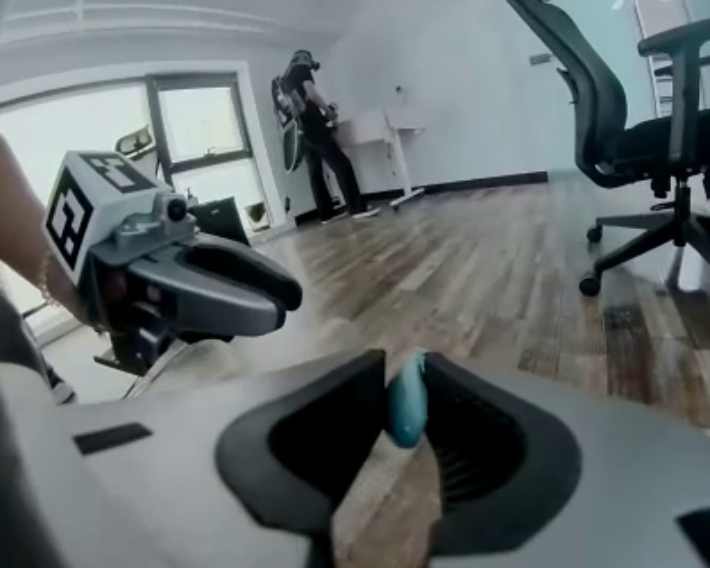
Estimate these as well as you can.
Q: In this picture, how far from the camera is pixel (444, 77), in metres?
A: approximately 1.88 m
Q: In this picture, how far from the camera is pixel (247, 56), in metres?
A: approximately 2.16 m
Q: In this picture, how far from the camera is pixel (181, 159), in metres?
A: approximately 2.30 m
Q: In this picture, how far from the camera is pixel (338, 168), in metres?
A: approximately 2.40 m
Q: In this picture, how far from the camera is pixel (499, 188), in metres?
A: approximately 2.09 m
